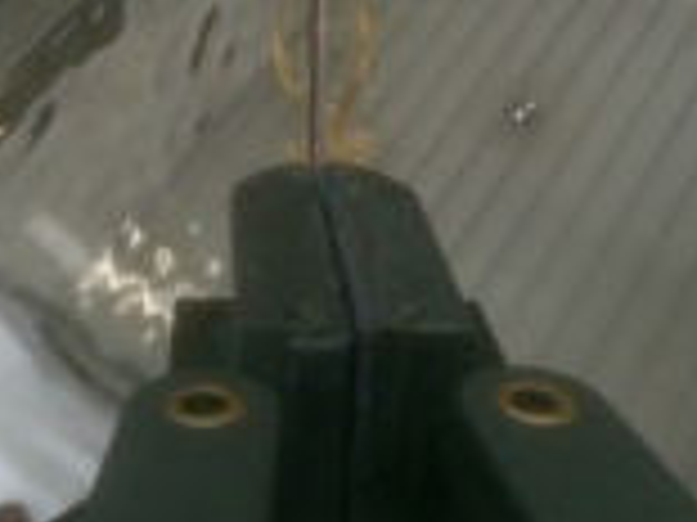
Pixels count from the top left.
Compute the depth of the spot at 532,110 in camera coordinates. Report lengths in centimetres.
Roughly 27.5 centimetres.

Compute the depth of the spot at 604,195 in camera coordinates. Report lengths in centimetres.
Roughly 26.1 centimetres.

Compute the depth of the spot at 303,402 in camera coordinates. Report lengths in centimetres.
Roughly 7.7 centimetres.

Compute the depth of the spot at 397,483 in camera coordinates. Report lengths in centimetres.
Roughly 8.0 centimetres.

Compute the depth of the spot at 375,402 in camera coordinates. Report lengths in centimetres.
Roughly 7.7 centimetres.

